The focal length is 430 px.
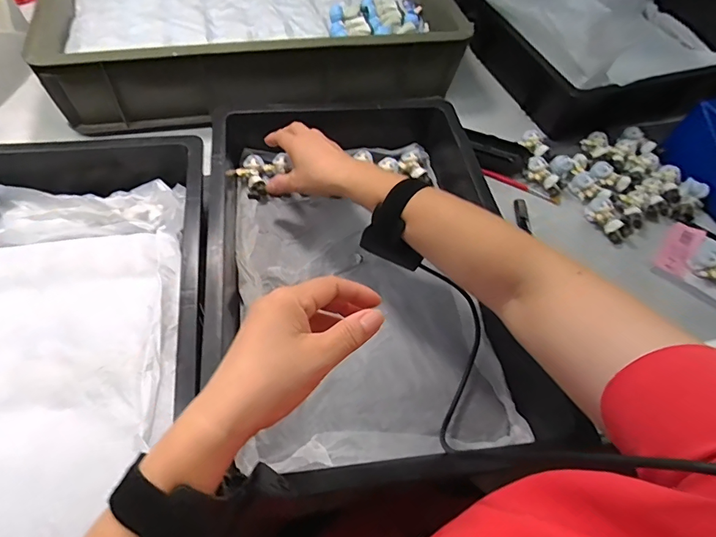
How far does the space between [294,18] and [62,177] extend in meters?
0.424

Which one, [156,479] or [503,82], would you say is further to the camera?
[503,82]

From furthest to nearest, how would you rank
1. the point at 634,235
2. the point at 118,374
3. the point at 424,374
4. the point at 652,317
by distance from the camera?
1. the point at 634,235
2. the point at 424,374
3. the point at 118,374
4. the point at 652,317

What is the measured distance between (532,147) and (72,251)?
1.943 feet

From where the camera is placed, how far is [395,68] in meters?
0.649

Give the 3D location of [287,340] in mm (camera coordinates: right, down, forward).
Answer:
(-40, 41, 241)

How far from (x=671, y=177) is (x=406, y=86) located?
1.217 feet

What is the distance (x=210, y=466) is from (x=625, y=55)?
0.828 m

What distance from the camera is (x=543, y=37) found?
57.6cm

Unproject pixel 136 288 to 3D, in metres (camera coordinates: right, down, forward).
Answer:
(-0.228, 0.021, 0.430)

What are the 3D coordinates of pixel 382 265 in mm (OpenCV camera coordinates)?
(28, -3, 514)

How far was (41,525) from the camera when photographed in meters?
0.275

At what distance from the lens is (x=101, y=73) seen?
519 mm

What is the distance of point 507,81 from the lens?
698 mm

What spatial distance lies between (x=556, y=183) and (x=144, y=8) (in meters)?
0.658

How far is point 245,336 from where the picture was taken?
248 millimetres

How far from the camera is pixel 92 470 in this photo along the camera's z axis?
1.022 feet

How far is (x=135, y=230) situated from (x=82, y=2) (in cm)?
42.1

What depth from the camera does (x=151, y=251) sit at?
46.1cm

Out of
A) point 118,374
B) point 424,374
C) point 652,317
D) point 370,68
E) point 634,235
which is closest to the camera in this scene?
point 652,317

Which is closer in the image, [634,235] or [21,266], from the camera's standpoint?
[21,266]

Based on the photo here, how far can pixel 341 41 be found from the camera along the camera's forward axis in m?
0.595

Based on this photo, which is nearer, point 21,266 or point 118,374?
point 118,374
